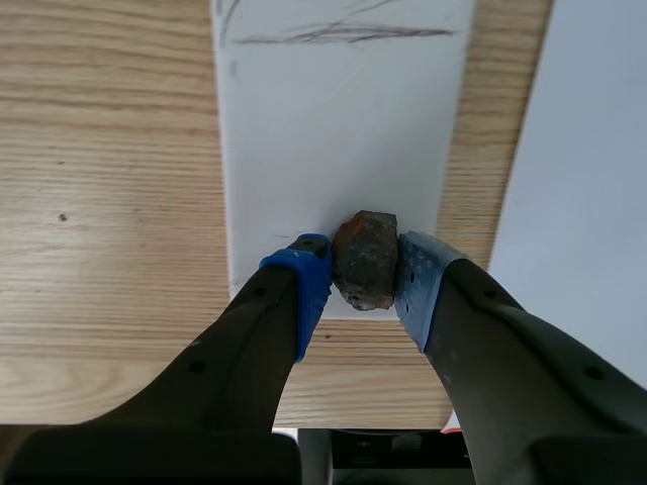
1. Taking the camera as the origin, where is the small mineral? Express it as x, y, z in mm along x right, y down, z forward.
(12, -2, 122)
